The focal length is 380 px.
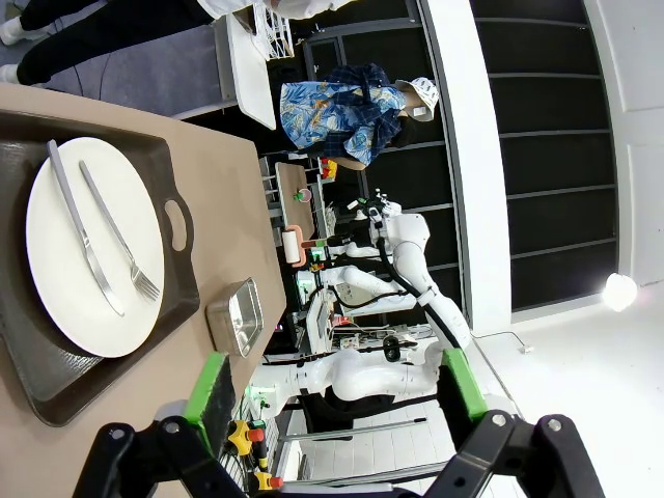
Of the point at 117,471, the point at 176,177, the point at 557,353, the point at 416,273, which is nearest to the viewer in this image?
the point at 117,471

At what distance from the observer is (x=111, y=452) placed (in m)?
0.089

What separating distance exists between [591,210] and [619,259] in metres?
1.048

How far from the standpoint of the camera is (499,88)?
14.035 feet

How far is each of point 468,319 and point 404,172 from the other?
220.8 cm

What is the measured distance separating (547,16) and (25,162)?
5.873 metres

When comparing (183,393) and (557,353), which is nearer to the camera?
(183,393)

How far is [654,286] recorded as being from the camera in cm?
423.3

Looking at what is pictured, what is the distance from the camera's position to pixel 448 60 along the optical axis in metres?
4.104

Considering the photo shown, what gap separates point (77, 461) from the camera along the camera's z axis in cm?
27.9

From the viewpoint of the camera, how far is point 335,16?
167.10 inches

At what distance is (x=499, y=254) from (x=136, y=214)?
16.183 feet

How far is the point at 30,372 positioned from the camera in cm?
25.7

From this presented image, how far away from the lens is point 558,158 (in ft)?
14.743

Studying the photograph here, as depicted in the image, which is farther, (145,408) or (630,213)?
(630,213)

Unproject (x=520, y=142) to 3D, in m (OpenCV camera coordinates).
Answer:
(2.541, -1.503, 4.473)

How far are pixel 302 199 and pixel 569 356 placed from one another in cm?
366.5

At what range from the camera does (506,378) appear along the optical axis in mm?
3793

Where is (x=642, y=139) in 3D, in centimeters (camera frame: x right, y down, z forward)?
(424.7, -156.9, 369.2)

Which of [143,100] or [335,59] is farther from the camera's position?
[335,59]

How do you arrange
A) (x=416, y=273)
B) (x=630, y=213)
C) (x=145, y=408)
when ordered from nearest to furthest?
(x=145, y=408), (x=416, y=273), (x=630, y=213)

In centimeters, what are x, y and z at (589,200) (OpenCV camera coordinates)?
(382.8, -79.9, 462.4)

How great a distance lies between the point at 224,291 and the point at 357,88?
1466 mm
